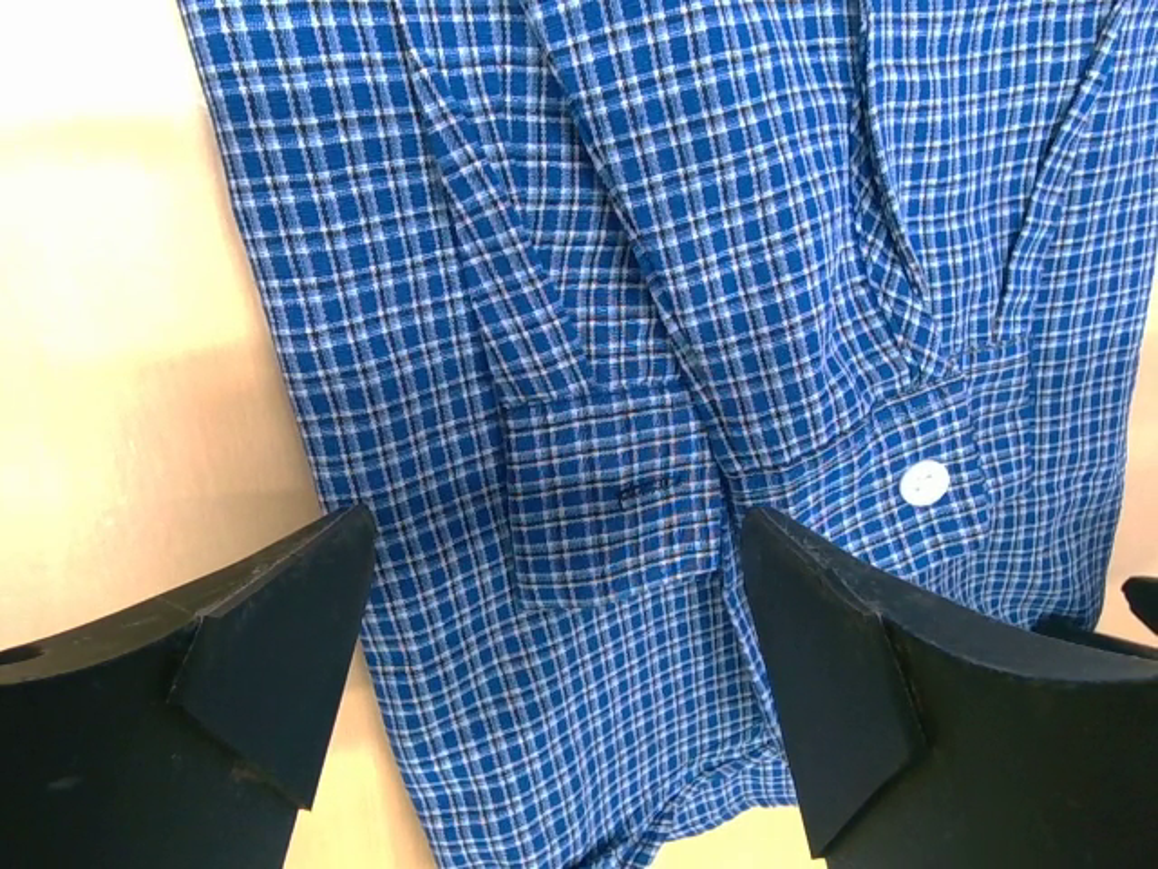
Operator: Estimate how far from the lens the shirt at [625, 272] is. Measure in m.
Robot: around 0.162 meters
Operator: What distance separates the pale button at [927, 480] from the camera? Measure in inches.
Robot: around 7.3 inches
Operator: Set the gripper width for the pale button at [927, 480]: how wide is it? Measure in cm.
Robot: around 1.3 centimeters
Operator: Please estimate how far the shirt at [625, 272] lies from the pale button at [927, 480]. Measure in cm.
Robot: around 9.7 centimeters
